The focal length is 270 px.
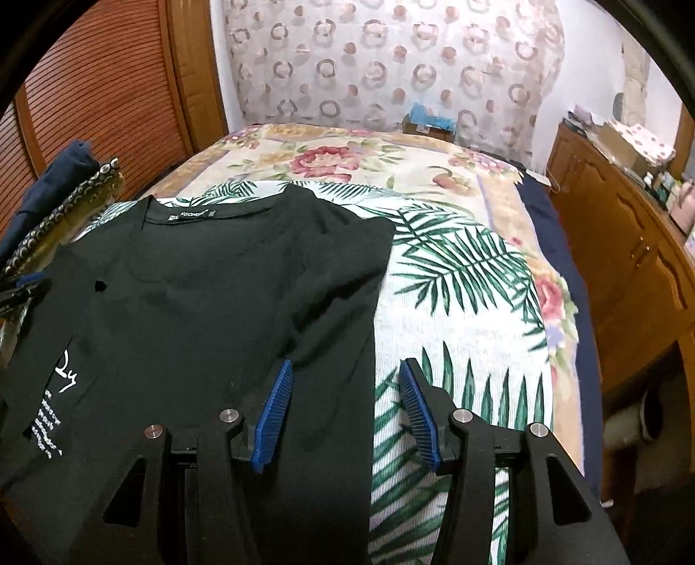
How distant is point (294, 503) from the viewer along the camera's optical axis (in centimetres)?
7.1

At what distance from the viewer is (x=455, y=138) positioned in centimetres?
141.4

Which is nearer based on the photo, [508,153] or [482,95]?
[482,95]

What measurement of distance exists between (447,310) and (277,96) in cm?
200.9

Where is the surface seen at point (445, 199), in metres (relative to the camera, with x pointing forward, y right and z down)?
(0.681, 0.277, -0.270)

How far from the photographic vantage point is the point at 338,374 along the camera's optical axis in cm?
10.4

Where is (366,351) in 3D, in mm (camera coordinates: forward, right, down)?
(109, 9, 22)

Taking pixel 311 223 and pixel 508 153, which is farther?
pixel 508 153

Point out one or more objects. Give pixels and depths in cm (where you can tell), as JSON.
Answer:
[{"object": "louvred wooden door", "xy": [100, 87]}, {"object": "wooden dresser", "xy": [630, 261]}, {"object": "floral bed cover", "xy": [348, 161], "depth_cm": 82.5}]

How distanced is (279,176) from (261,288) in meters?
0.749

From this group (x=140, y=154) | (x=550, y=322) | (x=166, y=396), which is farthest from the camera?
(x=140, y=154)

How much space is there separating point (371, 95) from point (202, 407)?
72.98 inches

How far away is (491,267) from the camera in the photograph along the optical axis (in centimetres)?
13.9

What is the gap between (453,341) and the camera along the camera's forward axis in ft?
0.368

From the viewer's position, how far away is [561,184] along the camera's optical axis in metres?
1.178

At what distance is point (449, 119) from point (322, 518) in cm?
183.9

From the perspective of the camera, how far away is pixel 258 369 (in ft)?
0.342

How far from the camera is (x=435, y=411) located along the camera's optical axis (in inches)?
3.02
